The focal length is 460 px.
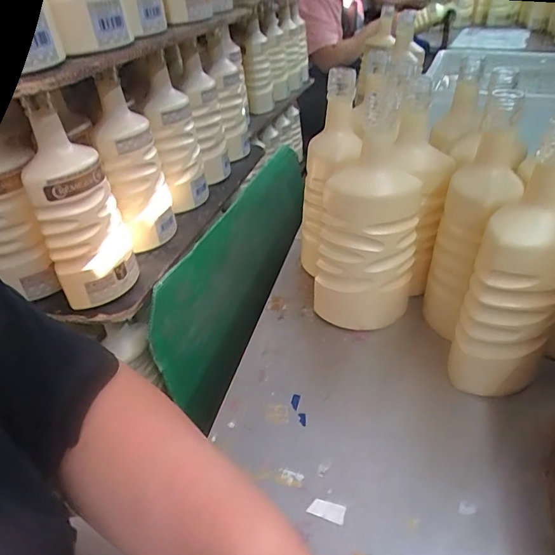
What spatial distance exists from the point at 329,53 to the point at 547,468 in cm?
95.7

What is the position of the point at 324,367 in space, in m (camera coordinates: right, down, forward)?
(0.051, 0.098, 0.495)

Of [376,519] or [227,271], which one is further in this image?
[227,271]

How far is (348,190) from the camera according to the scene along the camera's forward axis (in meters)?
0.446

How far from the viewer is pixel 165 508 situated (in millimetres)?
247

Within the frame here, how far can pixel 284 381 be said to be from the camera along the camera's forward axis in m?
0.477

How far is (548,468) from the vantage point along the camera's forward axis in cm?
37.7

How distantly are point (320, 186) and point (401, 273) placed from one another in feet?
0.441

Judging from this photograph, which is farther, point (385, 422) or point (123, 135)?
point (123, 135)

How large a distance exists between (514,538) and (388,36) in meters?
0.683

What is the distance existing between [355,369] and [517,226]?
0.713 feet

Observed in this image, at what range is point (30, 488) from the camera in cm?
24.8

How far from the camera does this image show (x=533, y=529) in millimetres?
346

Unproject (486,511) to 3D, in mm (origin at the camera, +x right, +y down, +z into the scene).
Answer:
(163, 183, 359)

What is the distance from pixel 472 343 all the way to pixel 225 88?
574 mm

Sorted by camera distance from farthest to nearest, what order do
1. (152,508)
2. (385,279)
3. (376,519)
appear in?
(385,279) → (376,519) → (152,508)

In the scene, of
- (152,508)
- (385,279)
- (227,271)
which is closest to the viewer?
(152,508)

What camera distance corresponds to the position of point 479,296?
39.6cm

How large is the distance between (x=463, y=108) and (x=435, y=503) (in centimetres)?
39.0

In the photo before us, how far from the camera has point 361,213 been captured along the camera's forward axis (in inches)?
17.62

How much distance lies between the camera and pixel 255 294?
27.99 inches

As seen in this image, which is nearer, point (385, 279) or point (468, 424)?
point (468, 424)

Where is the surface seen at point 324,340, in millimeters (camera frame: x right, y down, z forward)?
(55, 73, 529)
